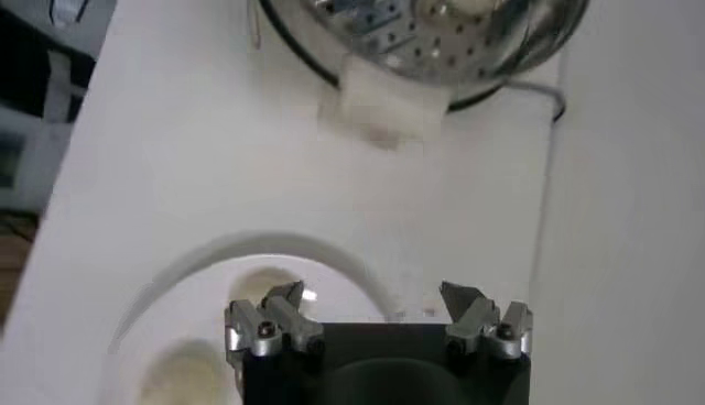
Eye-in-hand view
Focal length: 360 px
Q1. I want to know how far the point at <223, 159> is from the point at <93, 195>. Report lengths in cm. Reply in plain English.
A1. The distance from the point at <223, 159> to the point at <93, 195> is 13.4 cm.

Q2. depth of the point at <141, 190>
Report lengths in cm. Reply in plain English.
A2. The point at <141, 190> appears at a camera distance of 38.3 cm.

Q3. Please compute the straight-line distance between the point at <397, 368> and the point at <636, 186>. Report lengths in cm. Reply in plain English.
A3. The Euclidean distance from the point at <397, 368> to the point at <636, 186> measures 57.4 cm.

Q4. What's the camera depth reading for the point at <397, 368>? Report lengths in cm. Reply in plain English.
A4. The camera's distance to the point at <397, 368> comes out to 13.4 cm.

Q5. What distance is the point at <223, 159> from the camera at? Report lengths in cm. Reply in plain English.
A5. The camera's distance to the point at <223, 159> comes out to 40.7 cm.

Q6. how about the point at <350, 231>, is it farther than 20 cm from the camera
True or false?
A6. true

